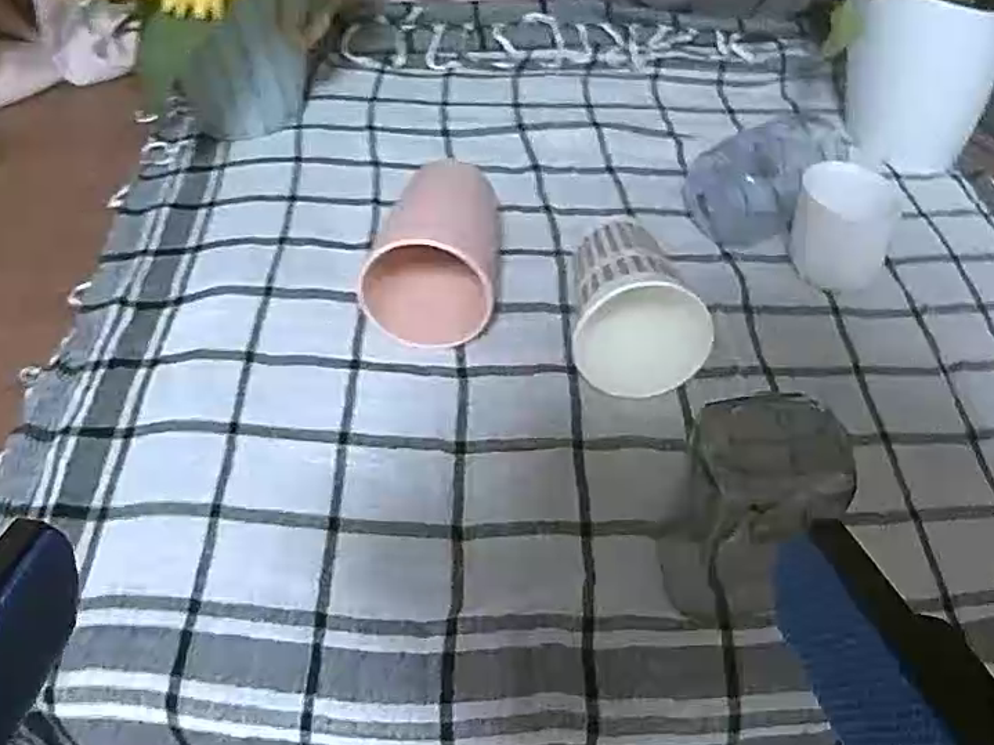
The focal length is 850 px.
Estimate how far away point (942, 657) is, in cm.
7.2
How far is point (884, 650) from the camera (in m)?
0.08
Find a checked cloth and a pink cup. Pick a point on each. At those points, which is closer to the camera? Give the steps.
Checked cloth: pixel (368, 571), depth ≈ 37.4 cm
Pink cup: pixel (430, 272), depth ≈ 48.1 cm
Depths: 37.4 < 48.1
Closer to the camera: checked cloth
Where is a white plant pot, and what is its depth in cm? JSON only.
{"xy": [921, 60], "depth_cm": 55.0}
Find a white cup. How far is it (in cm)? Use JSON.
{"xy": [845, 216], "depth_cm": 46.7}
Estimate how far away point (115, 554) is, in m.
0.38
